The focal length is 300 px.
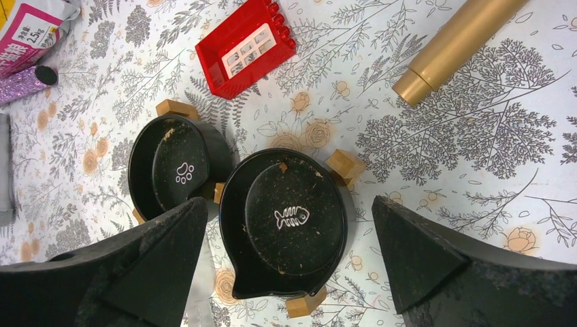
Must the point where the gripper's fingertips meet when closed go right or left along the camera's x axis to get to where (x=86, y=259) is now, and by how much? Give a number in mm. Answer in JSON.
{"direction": "left", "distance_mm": 49}

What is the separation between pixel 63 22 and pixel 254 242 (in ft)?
1.688

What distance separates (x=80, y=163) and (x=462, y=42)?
1.858ft

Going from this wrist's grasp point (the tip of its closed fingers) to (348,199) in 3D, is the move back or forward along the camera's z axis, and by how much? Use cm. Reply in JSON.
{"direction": "forward", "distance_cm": 9.0}

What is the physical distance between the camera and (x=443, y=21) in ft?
0.808

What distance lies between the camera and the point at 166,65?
1.319 feet

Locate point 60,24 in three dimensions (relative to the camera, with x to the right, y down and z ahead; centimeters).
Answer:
(-38.9, -24.0, 48.9)

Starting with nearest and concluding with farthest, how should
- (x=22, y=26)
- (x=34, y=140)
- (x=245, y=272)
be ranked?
(x=245, y=272) < (x=22, y=26) < (x=34, y=140)

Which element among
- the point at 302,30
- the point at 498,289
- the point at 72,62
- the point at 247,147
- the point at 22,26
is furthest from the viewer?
the point at 72,62

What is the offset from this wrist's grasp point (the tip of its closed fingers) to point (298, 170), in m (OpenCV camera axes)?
(0.007, -0.015, 0.129)

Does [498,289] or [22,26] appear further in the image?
[22,26]

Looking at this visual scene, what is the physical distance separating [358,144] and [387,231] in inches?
6.23

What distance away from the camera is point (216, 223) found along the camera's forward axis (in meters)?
0.355

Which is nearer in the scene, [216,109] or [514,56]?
[514,56]

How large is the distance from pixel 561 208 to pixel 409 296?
0.608ft

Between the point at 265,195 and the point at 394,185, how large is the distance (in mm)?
122

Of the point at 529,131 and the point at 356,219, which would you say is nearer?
the point at 529,131

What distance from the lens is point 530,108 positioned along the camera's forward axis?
0.718 ft

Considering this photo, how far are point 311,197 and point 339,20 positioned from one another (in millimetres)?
176

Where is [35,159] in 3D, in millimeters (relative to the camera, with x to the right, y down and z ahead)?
(-500, -14, 569)

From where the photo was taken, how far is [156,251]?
0.096m

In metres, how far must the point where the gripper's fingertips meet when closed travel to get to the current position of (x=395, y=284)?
0.060

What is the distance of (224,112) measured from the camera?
0.353 metres

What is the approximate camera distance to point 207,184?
292mm

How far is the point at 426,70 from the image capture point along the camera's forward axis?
231 millimetres

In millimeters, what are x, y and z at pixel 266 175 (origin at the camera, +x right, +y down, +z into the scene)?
(-24, 8, 290)

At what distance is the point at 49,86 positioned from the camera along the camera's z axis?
53.2 centimetres
